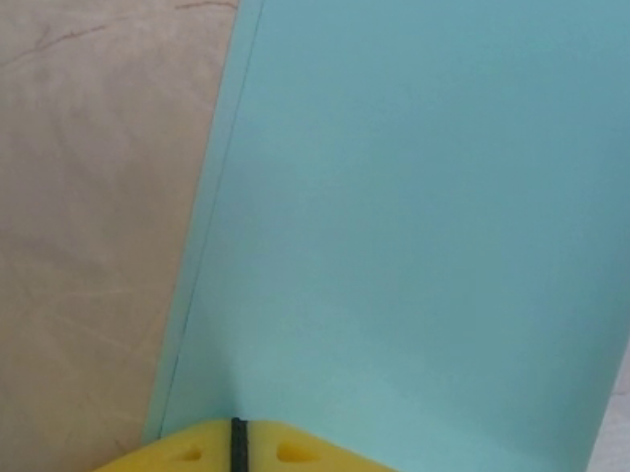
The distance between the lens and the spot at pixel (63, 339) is 7 cm.
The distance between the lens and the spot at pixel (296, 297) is 9 cm.
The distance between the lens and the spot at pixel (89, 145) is 6 cm.
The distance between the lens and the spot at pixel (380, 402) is 12 cm.
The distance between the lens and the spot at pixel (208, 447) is 8 cm.
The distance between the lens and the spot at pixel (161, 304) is 8 cm.
